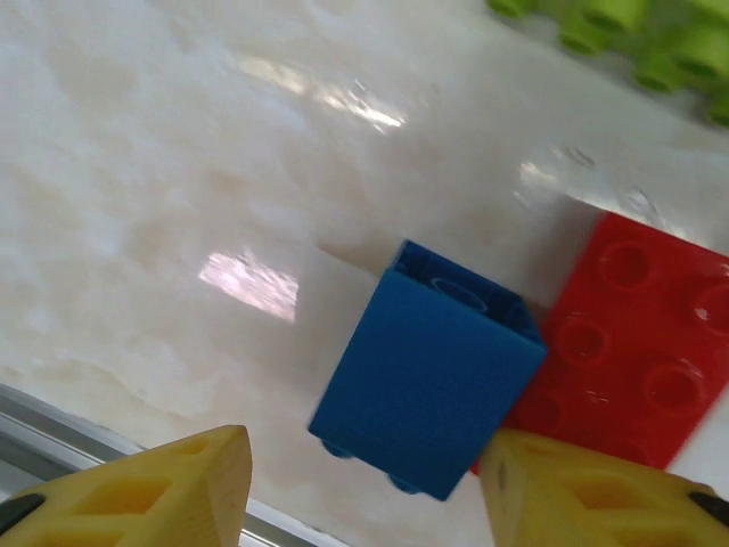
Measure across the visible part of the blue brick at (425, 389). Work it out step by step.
True span: about 4.9 cm
Endpoints: (383, 471), (484, 277)
Span in the image = sqrt((484 - 383)^2 + (471 - 277)^2) = 219 px
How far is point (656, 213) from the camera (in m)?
0.10
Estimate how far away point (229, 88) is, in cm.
10.6
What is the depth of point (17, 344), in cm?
13.8
